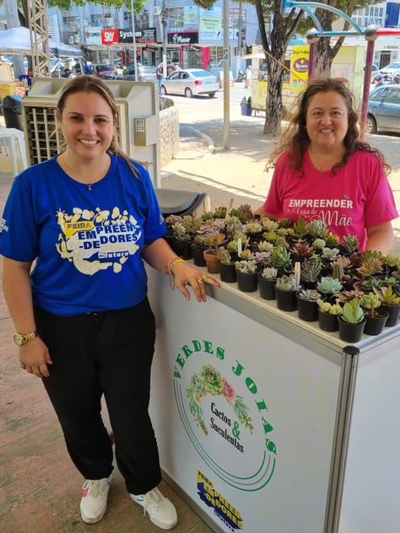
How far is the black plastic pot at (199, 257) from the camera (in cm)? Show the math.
Edge pixels: (198, 245), (199, 266)
Physical size ≈ 7.9 cm
Apparent size = √((199 - 198)² + (266 - 245)²) = 21 px
Focal length ≈ 520 px
Distance from the camera = focal length × physical size / apparent size = 520 × 7.9 / 21 = 195.6 cm
